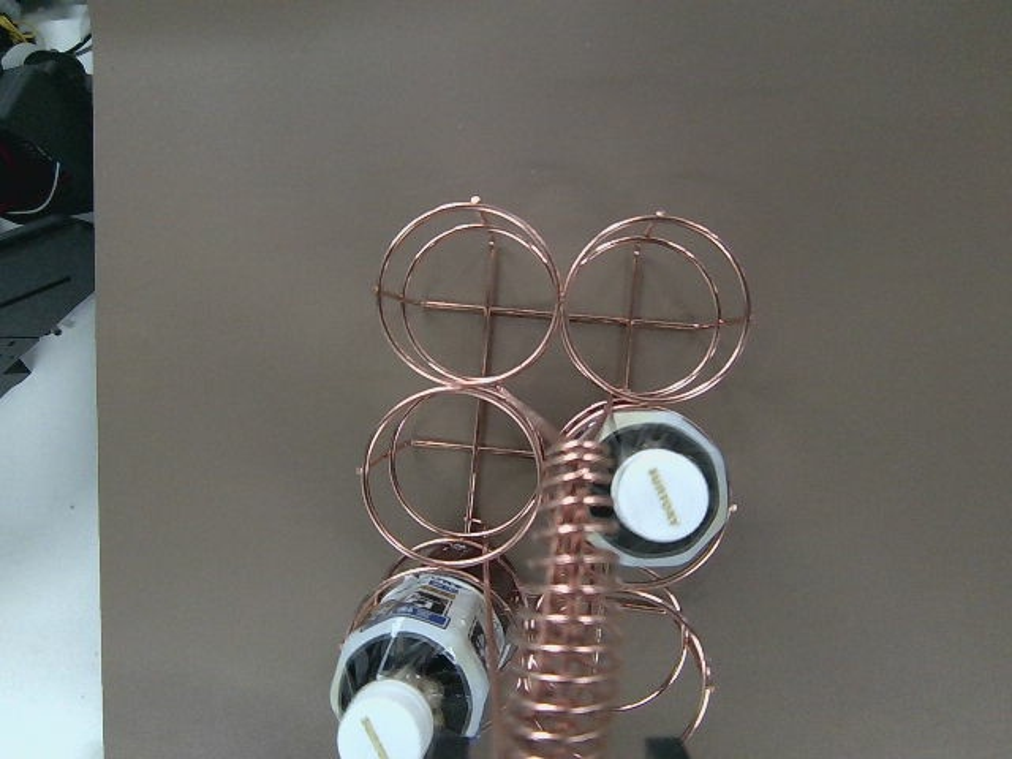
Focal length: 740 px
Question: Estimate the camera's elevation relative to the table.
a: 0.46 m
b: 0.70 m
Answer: a

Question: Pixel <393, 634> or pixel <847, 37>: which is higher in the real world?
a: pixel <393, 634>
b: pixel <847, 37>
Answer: a

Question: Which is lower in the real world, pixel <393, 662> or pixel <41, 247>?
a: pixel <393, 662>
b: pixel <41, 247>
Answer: b

